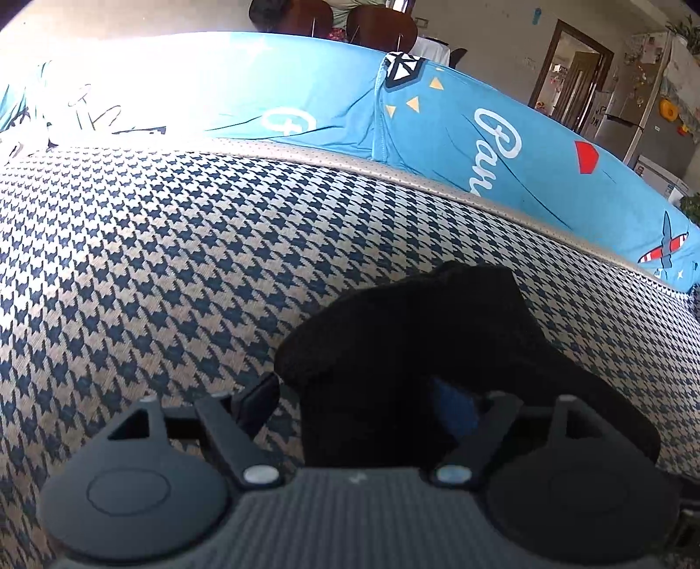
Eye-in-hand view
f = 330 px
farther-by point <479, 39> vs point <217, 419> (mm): 2566
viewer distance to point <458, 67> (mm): 2935
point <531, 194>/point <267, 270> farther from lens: point <531, 194>
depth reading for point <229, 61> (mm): 332
